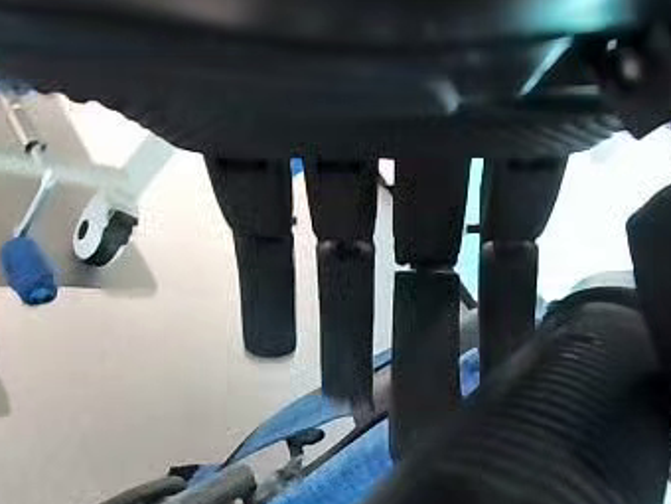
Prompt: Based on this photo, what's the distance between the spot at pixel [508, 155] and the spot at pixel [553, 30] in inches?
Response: 1.2 in

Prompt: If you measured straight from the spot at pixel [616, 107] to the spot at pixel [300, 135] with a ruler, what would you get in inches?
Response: 1.5 in

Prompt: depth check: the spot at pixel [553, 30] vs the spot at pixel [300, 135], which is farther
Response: The spot at pixel [300, 135]

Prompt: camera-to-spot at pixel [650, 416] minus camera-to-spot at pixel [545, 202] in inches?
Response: -2.2 in

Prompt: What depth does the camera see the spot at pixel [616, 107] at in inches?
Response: 2.6 in

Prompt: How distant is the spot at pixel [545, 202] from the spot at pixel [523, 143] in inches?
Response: 1.9 in

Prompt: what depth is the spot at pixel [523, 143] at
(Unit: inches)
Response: 3.2 in

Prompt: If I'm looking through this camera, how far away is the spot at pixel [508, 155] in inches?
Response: 3.4 in

